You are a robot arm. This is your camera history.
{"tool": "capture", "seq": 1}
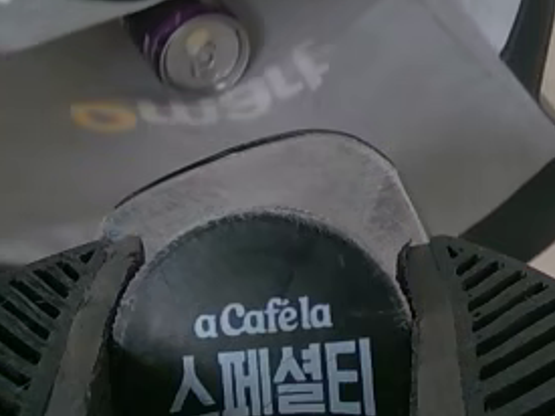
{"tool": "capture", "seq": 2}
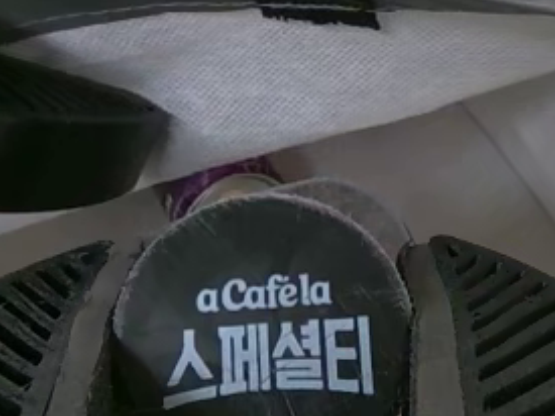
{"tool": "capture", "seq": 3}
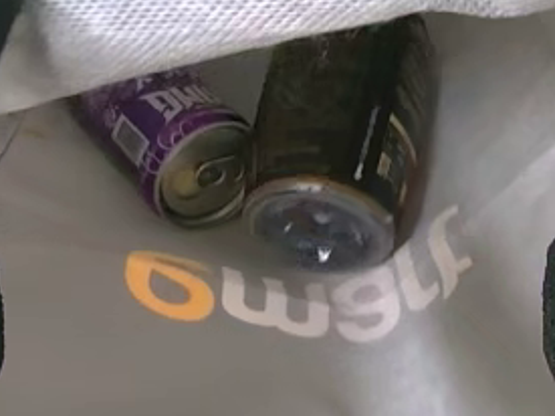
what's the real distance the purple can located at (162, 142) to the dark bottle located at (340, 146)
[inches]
About 3.0 inches
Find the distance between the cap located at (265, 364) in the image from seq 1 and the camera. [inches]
About 3.8 inches
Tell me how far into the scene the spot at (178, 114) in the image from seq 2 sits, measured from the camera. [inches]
About 8.0 inches
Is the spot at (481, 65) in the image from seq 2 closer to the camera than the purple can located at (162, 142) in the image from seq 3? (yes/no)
Yes
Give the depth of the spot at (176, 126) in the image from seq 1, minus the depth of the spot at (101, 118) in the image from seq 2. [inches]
11.8 inches
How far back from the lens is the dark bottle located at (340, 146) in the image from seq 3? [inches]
About 11.9 inches
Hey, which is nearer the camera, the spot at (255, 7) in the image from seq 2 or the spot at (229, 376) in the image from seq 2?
The spot at (229, 376) in the image from seq 2
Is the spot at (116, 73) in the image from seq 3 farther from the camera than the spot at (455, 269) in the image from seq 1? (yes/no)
Yes
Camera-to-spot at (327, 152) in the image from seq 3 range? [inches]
About 11.9 inches
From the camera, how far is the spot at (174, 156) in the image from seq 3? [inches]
About 12.8 inches
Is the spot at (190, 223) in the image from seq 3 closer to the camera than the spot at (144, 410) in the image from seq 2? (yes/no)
No
